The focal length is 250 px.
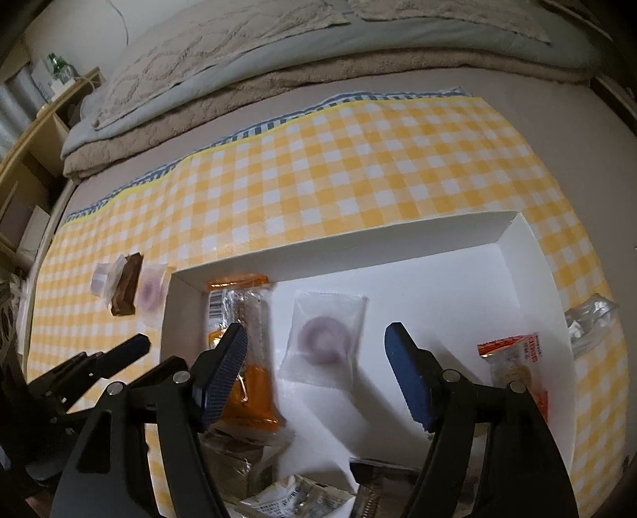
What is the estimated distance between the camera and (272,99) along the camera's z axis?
0.455 meters

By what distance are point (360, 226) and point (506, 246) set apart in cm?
15.1

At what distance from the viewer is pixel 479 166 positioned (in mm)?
245

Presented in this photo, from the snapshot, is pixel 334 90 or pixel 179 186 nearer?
pixel 179 186

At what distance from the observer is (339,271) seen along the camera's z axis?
0.721 feet

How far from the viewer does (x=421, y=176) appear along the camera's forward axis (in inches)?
10.01

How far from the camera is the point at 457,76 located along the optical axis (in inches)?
15.17

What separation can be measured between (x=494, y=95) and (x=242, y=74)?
1.780ft

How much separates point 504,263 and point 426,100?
11.29 inches

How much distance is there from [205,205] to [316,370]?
0.242 m

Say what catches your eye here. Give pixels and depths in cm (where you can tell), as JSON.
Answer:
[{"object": "red-and-white packet", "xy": [516, 360], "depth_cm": 13.3}, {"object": "purple ring pouch", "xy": [323, 340]}]

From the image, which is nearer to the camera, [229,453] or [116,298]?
[229,453]

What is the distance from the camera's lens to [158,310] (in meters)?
0.246

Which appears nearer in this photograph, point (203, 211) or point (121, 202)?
point (203, 211)

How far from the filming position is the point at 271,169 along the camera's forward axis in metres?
0.299

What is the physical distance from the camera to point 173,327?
0.622ft

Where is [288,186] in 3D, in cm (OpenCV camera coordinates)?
(-3.4, -8.5, 28.1)

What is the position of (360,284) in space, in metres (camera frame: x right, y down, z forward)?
(0.037, 0.022, 0.213)
